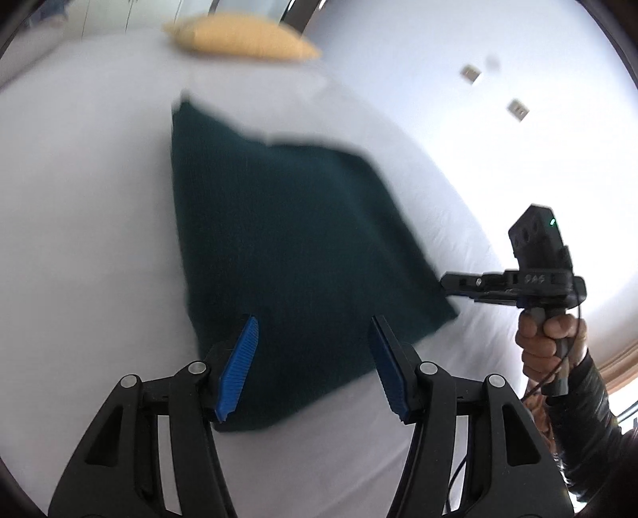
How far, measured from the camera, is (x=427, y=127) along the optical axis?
4.369 ft

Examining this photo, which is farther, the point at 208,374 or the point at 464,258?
the point at 464,258

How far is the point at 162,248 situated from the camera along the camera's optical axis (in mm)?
176

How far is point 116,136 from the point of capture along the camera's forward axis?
212 millimetres

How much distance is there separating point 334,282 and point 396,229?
12.9cm

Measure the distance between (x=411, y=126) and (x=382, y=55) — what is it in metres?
0.625

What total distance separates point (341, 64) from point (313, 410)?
2185 mm

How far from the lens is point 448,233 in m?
0.386

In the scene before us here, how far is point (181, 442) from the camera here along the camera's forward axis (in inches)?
1.73

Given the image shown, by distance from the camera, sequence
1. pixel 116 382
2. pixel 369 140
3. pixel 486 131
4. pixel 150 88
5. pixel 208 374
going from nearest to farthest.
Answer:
pixel 208 374
pixel 116 382
pixel 150 88
pixel 369 140
pixel 486 131

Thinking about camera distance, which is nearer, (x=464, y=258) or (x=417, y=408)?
(x=417, y=408)

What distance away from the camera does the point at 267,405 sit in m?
0.146

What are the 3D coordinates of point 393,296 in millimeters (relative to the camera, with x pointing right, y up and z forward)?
(82, -33, 243)

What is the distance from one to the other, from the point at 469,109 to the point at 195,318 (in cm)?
173.9

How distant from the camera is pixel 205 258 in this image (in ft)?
0.577

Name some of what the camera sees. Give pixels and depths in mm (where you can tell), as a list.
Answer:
- yellow pillow (243, 38)
- dark green garment (278, 238): 210 mm
- white bed (80, 199)

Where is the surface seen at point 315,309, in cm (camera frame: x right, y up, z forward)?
(0.3, -3.6, 19.6)

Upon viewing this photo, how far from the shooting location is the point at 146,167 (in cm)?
21.1
